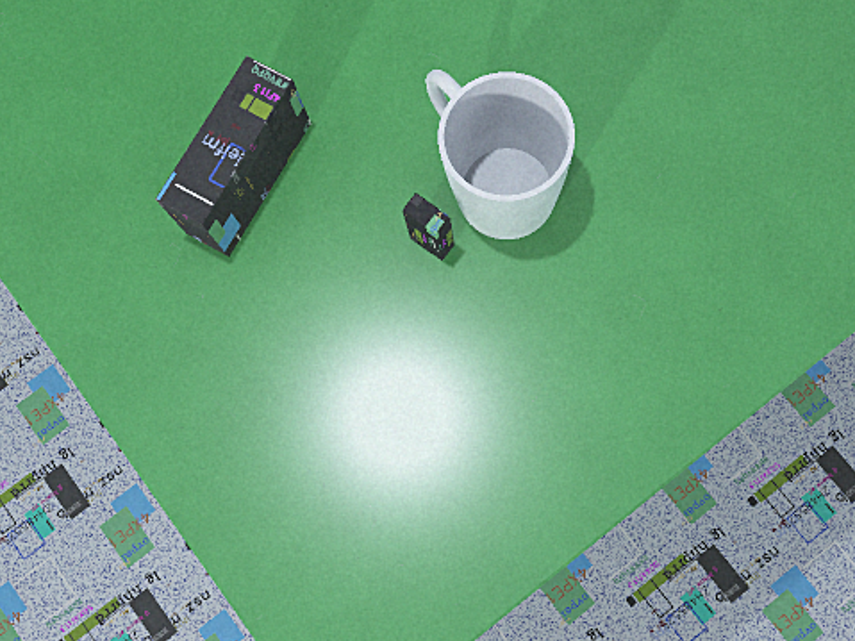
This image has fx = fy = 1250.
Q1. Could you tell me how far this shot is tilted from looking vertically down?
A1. approx. 13 deg

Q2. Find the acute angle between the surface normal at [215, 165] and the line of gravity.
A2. approx. 0 deg

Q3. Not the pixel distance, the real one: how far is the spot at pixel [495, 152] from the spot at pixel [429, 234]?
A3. approx. 3.9 in

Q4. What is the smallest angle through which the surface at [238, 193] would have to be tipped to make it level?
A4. approx. 90 deg

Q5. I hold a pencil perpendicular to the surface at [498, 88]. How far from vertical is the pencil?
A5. approx. 88 deg

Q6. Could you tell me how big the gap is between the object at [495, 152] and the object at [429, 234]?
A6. approx. 0.5 in

